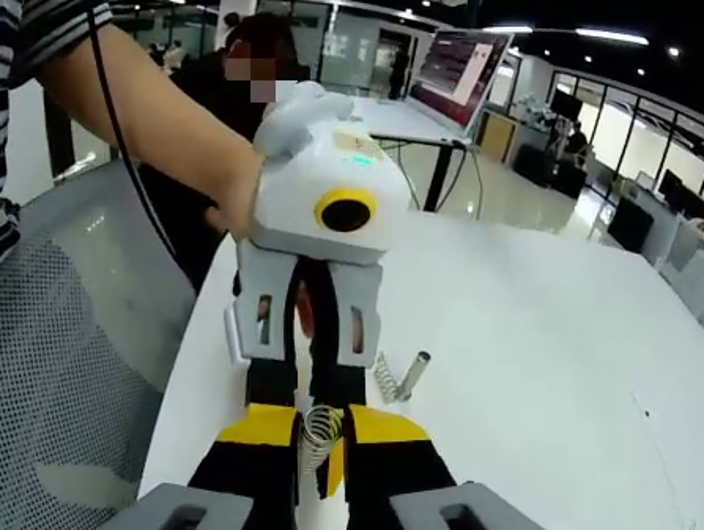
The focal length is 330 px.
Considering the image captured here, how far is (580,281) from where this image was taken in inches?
22.10

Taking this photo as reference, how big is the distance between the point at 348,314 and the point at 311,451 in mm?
75

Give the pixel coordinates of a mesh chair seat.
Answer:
(16,365)

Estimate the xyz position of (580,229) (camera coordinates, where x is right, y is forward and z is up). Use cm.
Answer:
(286.2, 344.2, 43.4)

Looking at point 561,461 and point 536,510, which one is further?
point 561,461

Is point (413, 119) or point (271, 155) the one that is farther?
point (413, 119)

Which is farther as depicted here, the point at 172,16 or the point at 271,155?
the point at 172,16

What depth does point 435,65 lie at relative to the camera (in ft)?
2.399

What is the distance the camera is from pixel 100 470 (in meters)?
0.168

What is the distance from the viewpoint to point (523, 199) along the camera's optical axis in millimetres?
3778

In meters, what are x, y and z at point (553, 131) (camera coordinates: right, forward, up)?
(3.218, 4.251, 2.043)

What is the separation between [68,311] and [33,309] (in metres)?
0.033

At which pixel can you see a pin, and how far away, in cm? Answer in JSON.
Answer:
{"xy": [418, 374], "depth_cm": 27.0}

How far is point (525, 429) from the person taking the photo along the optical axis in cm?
27.7

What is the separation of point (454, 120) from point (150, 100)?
595mm

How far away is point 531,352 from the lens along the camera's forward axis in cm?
37.3

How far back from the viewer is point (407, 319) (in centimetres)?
38.6

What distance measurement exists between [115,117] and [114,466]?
0.916ft

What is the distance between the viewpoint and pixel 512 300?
460 mm
